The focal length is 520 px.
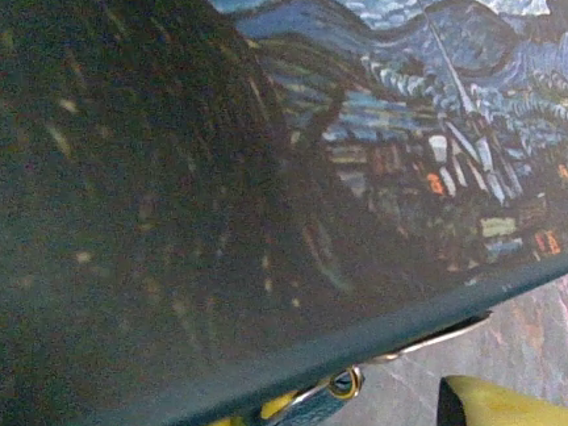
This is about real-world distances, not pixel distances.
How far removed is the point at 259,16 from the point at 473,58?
38 millimetres

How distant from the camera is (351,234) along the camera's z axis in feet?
0.172

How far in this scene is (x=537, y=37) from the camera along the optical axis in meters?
0.094

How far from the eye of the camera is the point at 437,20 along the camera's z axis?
77mm

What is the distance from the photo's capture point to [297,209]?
5.0 centimetres

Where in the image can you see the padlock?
[297, 425]

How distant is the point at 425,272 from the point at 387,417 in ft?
0.306

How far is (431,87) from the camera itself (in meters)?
0.070

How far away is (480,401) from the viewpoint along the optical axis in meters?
0.072

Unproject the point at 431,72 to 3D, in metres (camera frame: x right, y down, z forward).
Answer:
(0.021, -0.020, 0.071)

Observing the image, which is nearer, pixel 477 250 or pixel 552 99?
pixel 477 250

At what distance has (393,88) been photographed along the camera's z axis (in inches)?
2.58

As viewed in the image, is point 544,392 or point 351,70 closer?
point 351,70

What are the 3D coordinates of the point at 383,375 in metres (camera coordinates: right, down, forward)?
(0.027, 0.045, 0.140)

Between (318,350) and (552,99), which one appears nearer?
(318,350)

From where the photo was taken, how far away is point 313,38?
6.1 centimetres

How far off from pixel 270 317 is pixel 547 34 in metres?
0.086
